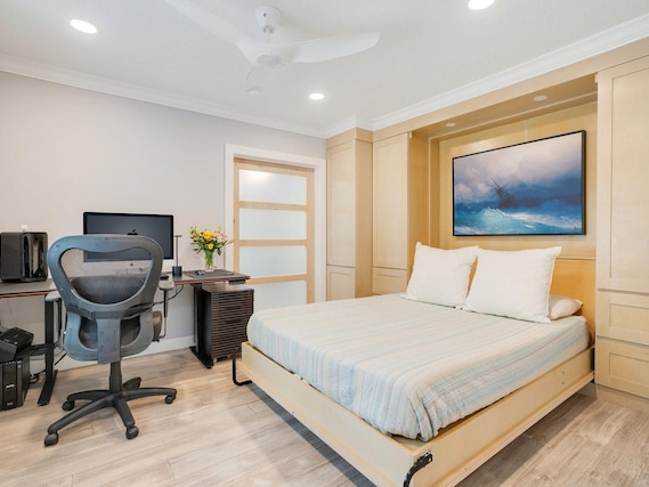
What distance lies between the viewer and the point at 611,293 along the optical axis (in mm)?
2355

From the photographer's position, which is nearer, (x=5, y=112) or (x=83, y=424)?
(x=83, y=424)

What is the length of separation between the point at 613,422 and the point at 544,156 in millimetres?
2086

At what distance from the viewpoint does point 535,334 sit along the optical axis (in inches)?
81.9

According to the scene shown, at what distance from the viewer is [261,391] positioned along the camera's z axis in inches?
101

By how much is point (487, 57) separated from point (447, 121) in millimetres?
817

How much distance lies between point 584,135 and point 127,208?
159 inches

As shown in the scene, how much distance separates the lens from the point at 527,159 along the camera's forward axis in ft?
10.3

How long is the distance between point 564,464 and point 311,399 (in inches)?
51.9

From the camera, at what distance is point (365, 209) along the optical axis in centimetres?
413

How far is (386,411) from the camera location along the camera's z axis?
139cm

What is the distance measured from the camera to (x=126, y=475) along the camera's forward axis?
166cm

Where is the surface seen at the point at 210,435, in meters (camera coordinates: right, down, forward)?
(-0.67, 1.12, 2.00)

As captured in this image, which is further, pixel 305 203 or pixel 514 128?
pixel 305 203

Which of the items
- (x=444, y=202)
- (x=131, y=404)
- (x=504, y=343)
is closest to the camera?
(x=504, y=343)

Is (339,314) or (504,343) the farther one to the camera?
(339,314)

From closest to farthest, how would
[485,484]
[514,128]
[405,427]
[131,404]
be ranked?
[405,427] → [485,484] → [131,404] → [514,128]

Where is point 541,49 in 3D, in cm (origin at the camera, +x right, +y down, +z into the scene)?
(160, -143, 252)

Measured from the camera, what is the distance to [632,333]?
2.27 metres

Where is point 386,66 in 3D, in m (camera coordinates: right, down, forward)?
(0.50, -1.44, 2.78)

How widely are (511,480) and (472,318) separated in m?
1.05

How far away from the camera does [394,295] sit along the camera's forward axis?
10.9ft

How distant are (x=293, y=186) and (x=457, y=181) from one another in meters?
1.97
